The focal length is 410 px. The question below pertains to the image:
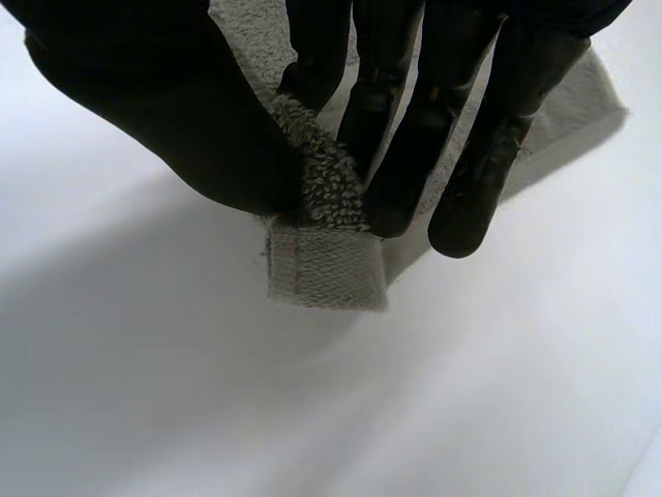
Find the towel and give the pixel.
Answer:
(326,264)

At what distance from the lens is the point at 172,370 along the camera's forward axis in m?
0.215

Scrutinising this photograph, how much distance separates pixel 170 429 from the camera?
21.1cm

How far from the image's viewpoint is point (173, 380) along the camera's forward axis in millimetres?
214

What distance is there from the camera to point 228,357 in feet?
0.729

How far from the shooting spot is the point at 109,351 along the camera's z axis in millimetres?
208

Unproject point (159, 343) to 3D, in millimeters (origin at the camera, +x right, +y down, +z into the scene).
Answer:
(-89, 52, 215)

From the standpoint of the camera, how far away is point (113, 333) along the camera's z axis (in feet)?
0.689

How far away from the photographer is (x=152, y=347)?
21.4 centimetres

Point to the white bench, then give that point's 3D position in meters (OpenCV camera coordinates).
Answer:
[156, 405], at (-0.089, 0.083, 0.211)

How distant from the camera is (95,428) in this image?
203mm

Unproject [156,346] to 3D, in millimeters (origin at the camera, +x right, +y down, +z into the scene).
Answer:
(-90, 53, 214)
